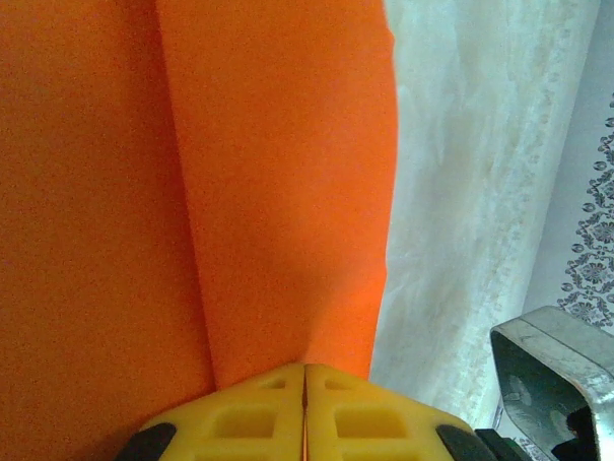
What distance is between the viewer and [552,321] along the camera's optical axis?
0.126 m

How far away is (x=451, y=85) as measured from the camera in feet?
0.479

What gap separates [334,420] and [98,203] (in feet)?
0.161

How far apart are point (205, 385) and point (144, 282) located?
0.086 ft

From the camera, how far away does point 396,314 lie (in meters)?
0.151

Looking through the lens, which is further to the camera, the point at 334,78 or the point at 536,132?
the point at 536,132

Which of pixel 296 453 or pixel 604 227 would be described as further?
pixel 604 227

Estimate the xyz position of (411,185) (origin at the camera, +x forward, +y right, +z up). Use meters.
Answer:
(0.136, 0.035, 0.015)

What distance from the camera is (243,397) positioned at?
72mm

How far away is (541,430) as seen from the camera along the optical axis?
12.7 cm

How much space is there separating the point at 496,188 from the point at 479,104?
8.3 centimetres

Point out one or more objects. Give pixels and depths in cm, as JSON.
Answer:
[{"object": "paper", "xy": [279, 173], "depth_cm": 7.6}]

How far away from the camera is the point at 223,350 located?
2.96 inches

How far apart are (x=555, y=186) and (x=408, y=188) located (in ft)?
1.831

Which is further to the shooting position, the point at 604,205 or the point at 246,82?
the point at 604,205

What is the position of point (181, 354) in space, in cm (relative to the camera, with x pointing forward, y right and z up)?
(6.8, -2.2, -2.2)

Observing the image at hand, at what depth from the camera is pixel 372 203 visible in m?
0.105

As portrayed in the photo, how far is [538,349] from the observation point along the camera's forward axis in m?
0.117
